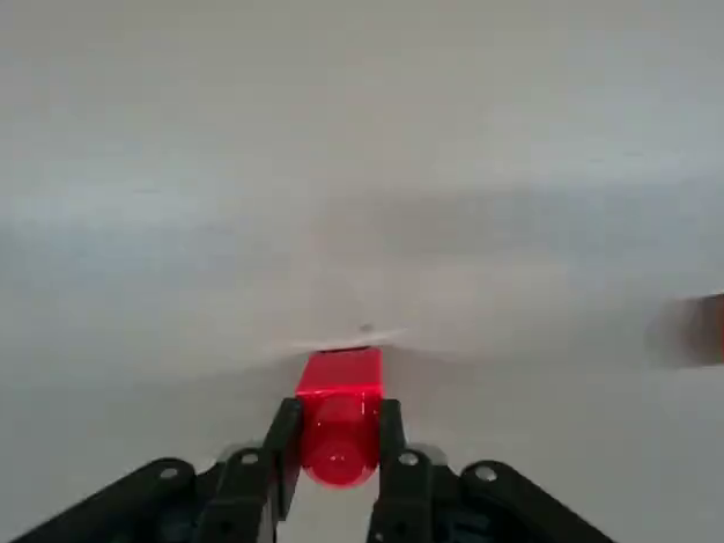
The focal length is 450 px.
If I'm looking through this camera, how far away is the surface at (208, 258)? About 194 millimetres
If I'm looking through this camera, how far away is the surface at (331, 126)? About 189 millimetres
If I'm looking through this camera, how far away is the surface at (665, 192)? About 193 millimetres
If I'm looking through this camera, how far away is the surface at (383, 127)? About 189 millimetres
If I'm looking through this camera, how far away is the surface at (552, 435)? About 204 millimetres
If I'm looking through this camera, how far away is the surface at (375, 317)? About 197 millimetres
